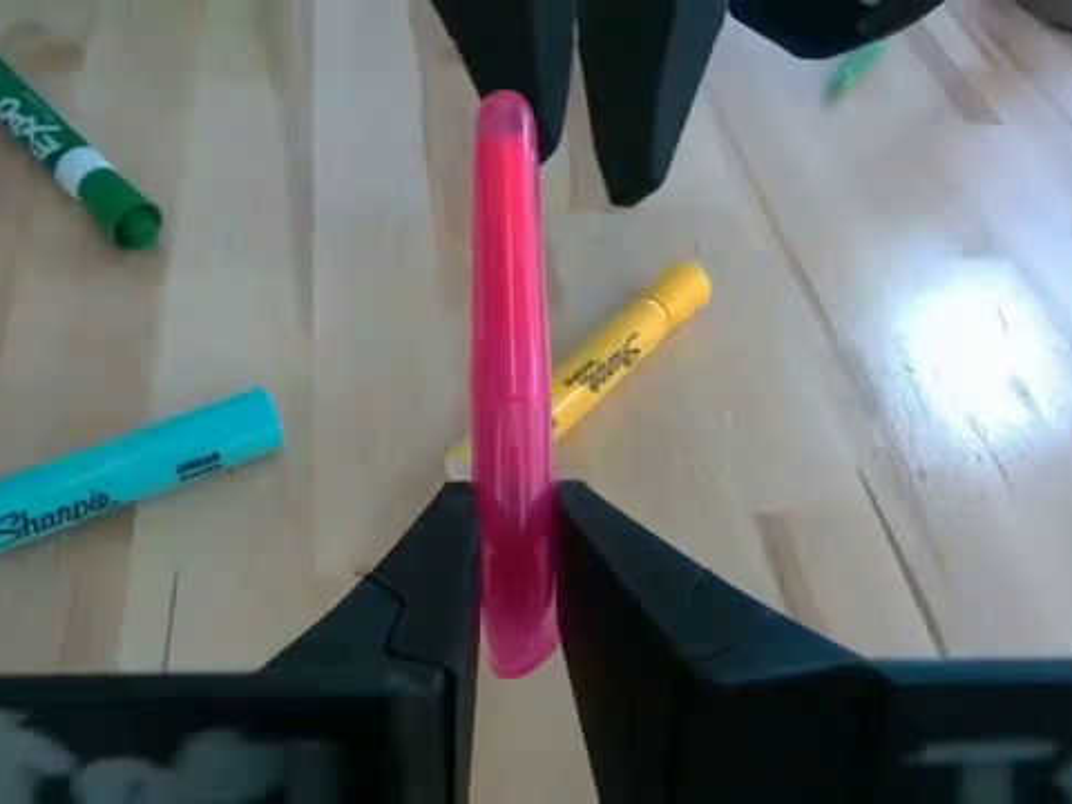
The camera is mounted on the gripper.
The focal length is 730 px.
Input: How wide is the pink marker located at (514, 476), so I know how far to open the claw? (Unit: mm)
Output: Around 12 mm, I'd say.
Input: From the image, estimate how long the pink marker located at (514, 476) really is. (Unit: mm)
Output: Somewhere around 97 mm.
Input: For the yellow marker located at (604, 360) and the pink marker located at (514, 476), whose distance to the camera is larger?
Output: That's the yellow marker.
